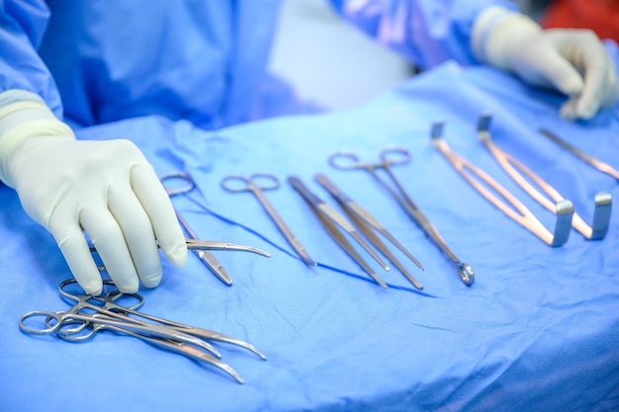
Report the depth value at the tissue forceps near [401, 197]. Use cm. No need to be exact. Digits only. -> 87
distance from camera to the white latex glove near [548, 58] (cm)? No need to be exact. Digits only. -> 100
